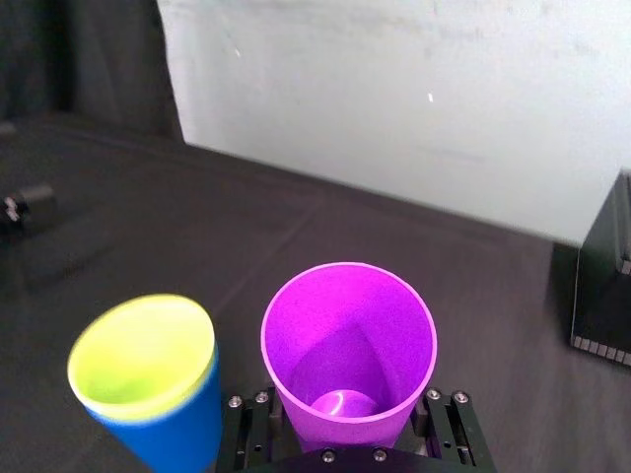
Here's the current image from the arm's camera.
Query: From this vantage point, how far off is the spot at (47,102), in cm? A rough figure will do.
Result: It's roughly 70 cm from the lens.
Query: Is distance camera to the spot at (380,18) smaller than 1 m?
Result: Yes.
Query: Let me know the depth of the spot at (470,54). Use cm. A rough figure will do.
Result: Looks like 58 cm.
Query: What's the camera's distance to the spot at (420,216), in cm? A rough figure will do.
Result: 44 cm, roughly.
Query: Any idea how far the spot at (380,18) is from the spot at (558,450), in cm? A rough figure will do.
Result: Around 62 cm.
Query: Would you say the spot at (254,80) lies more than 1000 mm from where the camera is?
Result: No.
